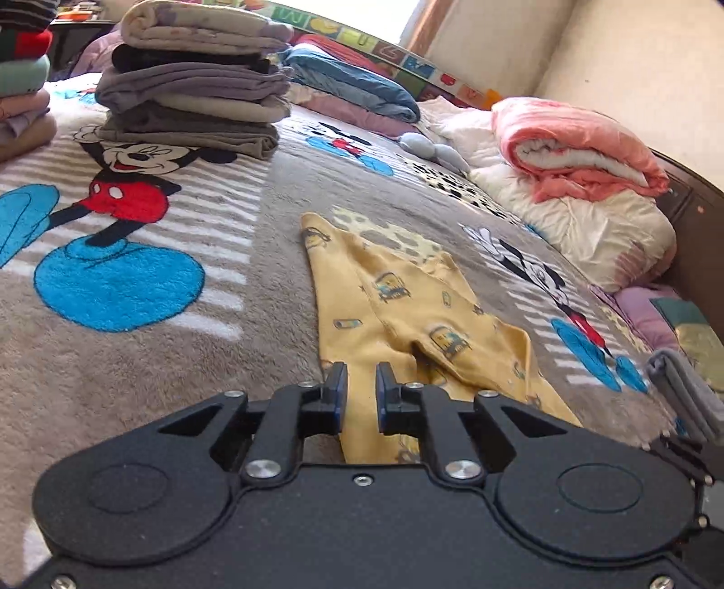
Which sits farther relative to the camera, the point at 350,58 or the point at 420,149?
the point at 350,58

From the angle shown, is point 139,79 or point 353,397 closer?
point 353,397

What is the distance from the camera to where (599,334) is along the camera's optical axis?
1.497 ft

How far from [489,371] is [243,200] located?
0.26 metres

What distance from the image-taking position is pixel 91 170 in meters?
0.23

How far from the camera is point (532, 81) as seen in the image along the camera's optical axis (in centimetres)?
157.9

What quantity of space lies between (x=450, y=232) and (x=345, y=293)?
293mm

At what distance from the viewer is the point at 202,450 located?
0.06 m

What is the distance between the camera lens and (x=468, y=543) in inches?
1.64

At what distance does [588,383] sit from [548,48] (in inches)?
84.46

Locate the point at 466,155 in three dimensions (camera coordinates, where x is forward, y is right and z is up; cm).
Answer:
(121.8, 40.3, 53.8)

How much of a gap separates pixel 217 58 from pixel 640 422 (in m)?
0.71

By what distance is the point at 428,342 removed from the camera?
0.725ft

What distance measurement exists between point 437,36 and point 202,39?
1.58m

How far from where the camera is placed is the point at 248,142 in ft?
1.32

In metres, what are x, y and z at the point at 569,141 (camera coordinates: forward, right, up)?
(0.788, 0.604, 0.442)

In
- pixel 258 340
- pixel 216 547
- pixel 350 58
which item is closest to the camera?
pixel 216 547

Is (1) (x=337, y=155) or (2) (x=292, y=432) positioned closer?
(2) (x=292, y=432)

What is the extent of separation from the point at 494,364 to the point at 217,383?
0.19 meters

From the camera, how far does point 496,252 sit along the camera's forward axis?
50.8cm

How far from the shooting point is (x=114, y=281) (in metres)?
0.16

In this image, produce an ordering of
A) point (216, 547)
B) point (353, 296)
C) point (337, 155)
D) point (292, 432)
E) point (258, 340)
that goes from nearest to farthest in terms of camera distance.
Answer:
point (216, 547) → point (292, 432) → point (258, 340) → point (353, 296) → point (337, 155)

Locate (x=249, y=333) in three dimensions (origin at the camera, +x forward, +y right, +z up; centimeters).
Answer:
(17.8, -6.3, -2.3)
